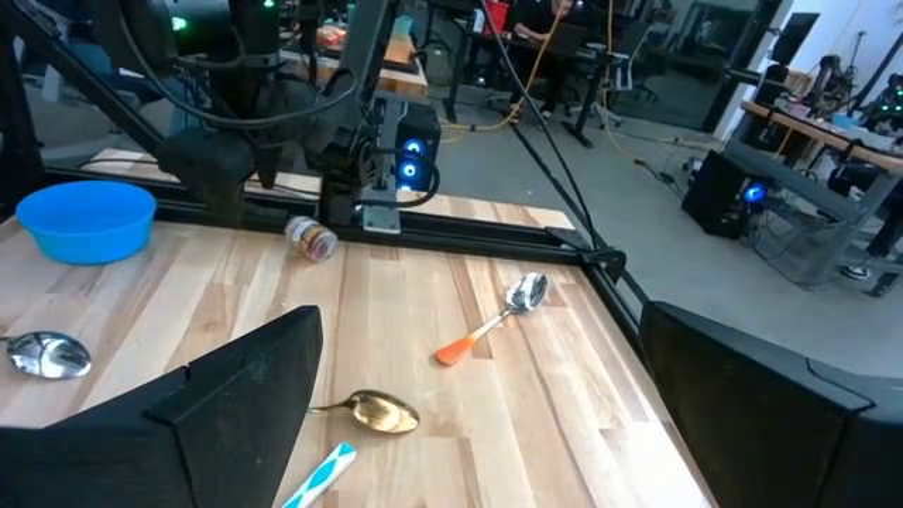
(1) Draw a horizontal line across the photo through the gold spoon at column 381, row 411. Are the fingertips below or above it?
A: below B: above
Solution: B
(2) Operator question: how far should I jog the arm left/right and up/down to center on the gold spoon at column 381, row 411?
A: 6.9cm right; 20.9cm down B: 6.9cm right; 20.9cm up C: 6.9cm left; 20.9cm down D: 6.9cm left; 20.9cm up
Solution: C
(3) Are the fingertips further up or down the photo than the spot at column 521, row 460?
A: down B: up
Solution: B
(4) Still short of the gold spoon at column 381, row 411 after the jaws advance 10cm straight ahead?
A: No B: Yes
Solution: B
